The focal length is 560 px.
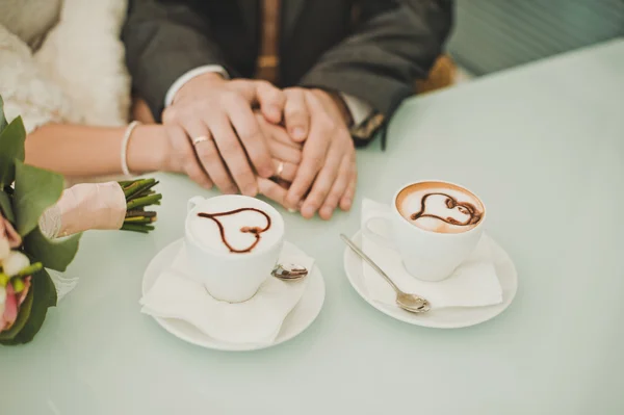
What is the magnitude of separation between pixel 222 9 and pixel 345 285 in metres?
0.91

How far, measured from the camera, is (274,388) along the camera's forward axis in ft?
1.83

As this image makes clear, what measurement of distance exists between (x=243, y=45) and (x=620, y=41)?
37.0 inches

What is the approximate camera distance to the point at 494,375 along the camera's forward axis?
589 mm

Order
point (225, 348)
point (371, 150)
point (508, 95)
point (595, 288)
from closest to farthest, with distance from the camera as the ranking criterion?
point (225, 348), point (595, 288), point (371, 150), point (508, 95)

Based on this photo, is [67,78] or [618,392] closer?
[618,392]

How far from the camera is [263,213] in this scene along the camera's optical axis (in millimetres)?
610

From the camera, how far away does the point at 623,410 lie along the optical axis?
565 millimetres

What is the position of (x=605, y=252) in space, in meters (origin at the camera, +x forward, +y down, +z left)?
(0.77, 0.06, -0.40)

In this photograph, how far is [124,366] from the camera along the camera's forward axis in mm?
561

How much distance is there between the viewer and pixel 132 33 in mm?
1074

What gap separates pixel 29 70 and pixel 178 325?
0.55 metres

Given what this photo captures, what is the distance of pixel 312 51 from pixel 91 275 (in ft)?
3.10

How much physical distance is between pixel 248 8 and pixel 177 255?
0.87m

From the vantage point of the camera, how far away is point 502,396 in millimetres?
569

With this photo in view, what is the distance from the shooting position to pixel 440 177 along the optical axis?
902mm

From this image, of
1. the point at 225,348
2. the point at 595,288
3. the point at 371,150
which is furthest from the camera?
the point at 371,150

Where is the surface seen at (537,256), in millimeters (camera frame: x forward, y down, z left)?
(753, 65, -302)

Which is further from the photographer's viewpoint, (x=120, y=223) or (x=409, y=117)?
(x=409, y=117)

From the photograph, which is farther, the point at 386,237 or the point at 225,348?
the point at 386,237

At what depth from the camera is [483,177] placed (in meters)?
0.91

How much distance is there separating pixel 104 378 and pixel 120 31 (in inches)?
31.1

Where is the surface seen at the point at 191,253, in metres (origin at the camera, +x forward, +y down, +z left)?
(0.57, 0.05, 0.12)
